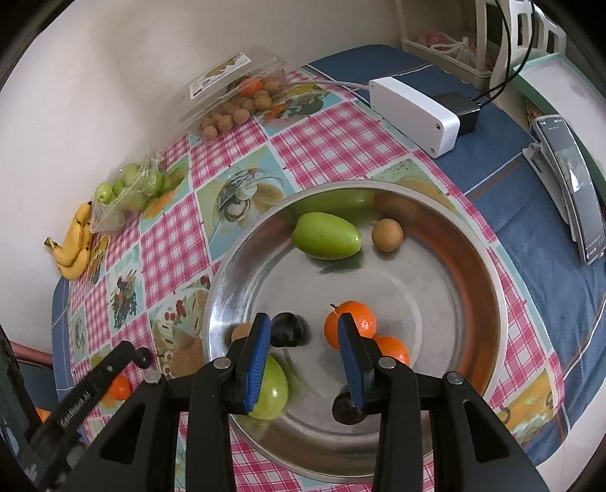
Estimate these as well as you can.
Range to the green mango-like fruit at pixel column 327, row 235? In centimetres, please. Just the number.
=> 17.0
checking depth order, the white box at pixel column 413, row 114 or the steel bowl at pixel column 474, row 288 nearer the camera?
=> steel bowl
Depth reading at the green apple at pixel column 271, row 390? In centimetres, please. Just the number.
=> 14.5
Which of these two is further from the camera: pixel column 268, row 297, pixel column 427, row 362?
=> pixel column 268, row 297
distance camera pixel column 170, row 319
In centimetres, please. Just the number.
=> 23.0
Where along the depth axis is the brown longan at pixel column 386, row 235, counting from the camera? In centimetres, please. Just the number.
=> 16.5
